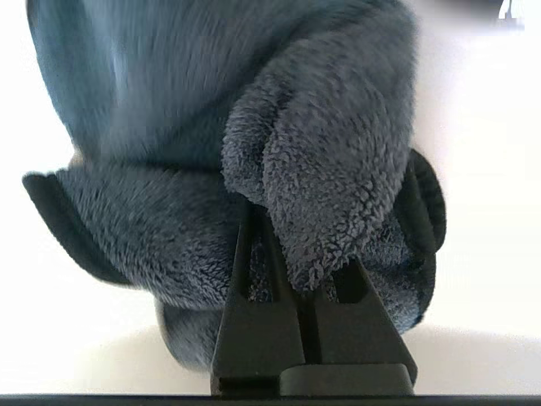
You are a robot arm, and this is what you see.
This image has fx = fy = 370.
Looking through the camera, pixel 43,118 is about 15 cm away.
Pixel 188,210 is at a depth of 12 cm.
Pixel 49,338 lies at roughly 20 cm from the camera.
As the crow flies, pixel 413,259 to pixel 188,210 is 8 cm.
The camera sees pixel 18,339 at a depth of 20 cm.
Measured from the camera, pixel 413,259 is 13 cm away.
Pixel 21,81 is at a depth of 15 cm.
